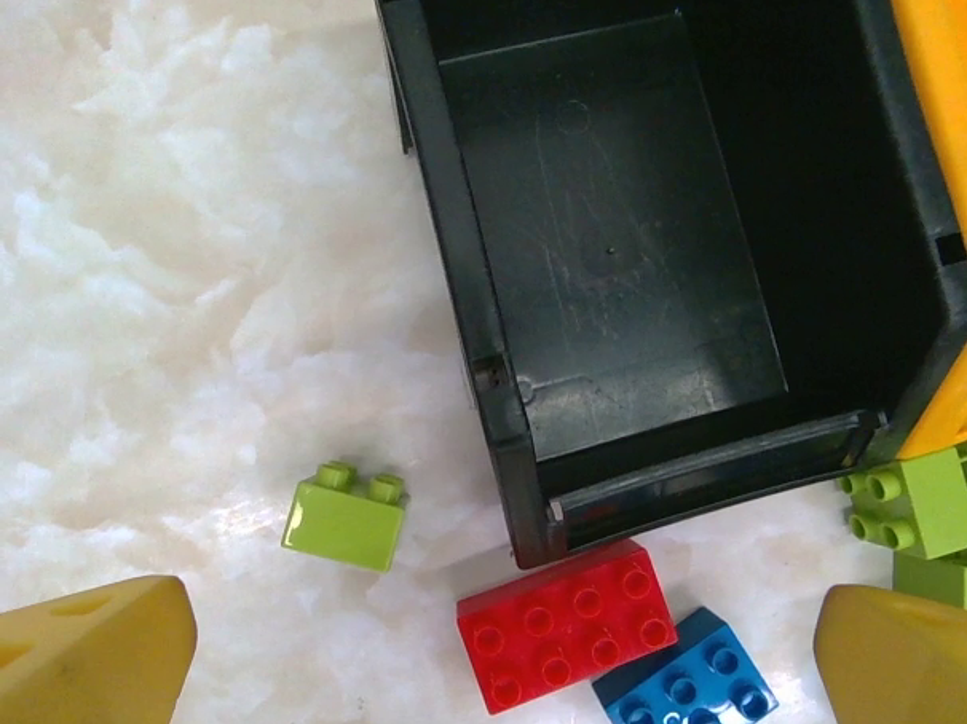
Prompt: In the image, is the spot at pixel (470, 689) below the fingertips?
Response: yes

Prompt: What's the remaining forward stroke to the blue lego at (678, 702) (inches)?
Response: 2.4 inches

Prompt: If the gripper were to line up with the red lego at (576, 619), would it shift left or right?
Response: right

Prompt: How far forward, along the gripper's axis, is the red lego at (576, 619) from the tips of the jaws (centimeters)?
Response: 7.4 centimeters

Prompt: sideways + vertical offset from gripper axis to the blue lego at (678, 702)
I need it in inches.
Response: right by 2.1 inches; down by 4.0 inches

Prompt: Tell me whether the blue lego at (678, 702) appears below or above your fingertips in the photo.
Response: below

